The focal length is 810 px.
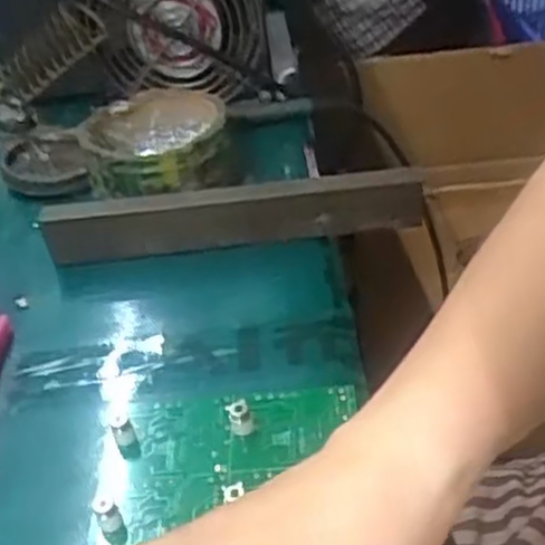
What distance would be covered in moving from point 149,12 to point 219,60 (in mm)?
54

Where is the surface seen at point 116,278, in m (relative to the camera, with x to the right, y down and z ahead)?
(-0.090, 0.006, 0.482)

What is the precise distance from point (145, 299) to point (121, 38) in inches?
8.99

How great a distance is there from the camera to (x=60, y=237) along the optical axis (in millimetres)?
481

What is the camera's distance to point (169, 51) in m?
0.599

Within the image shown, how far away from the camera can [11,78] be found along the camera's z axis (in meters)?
0.570

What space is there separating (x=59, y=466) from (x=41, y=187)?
240 millimetres

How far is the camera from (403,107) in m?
1.203

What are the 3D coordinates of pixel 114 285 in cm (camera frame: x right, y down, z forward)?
(-9.0, 0.9, 47.7)

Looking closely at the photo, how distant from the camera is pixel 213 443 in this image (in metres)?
0.344

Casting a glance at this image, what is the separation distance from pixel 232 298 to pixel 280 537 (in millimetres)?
257

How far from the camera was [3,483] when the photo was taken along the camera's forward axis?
354 millimetres

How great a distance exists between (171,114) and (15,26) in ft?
0.469

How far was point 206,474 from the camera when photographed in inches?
12.97

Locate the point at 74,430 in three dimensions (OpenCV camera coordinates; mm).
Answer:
(-92, 74, 375)

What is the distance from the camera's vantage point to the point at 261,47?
2.029ft

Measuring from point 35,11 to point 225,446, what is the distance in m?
0.377

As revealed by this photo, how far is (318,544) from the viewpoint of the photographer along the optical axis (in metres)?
0.195
